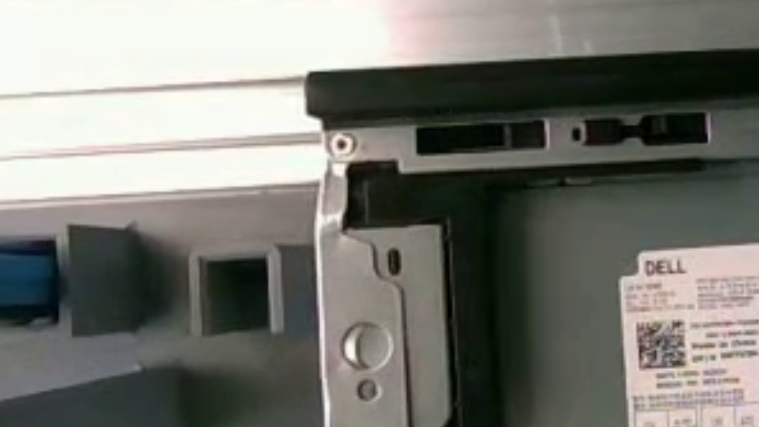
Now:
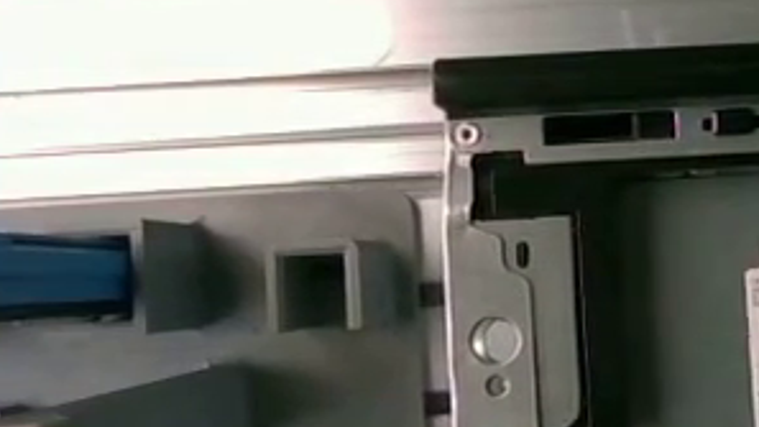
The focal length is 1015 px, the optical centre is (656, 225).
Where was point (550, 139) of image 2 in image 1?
[423, 149]
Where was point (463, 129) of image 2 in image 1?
[339, 139]
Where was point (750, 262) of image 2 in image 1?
[624, 269]
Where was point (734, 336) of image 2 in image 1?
[608, 341]
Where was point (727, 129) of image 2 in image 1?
[595, 139]
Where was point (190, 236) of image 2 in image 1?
[121, 241]
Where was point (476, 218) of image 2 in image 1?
[349, 226]
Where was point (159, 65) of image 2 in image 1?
[94, 71]
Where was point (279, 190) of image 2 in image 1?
[212, 195]
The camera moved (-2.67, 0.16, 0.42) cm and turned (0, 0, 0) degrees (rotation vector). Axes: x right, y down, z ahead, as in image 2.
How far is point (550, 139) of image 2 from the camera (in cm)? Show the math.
In image 1: (423, 149)
Lens distortion: small
Without the rotation = (423, 149) rotated by (0, 0, 0) degrees = (423, 149)
Parallax in x = 423 - 550 = -127 px
Pixels from centre = 423 - 656 = -233 px
Depth = (focal length * move right - pixels from centre * move ahead) / parallax = (1015 * (-2.67) - (-233) * 0.42) / (-127) = (-2710.05 - (-97.86)) / (-127) = -2612.19 / (-127) = 20.6 cm
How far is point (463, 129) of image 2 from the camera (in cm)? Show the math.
In image 1: (339, 139)
Lens distortion: small
Without the rotation = (339, 139) rotated by (0, 0, 0) degrees = (339, 139)
Parallax in x = 339 - 463 = -124 px
Pixels from centre = 339 - 656 = -317 px
Depth = (focal length * move right - pixels from centre * move ahead) / parallax = (1015 * (-2.67) - (-317) * 0.42) / (-124) = (-2710.05 - (-133.14)) / (-124) = -2576.91 / (-124) = 20.8 cm
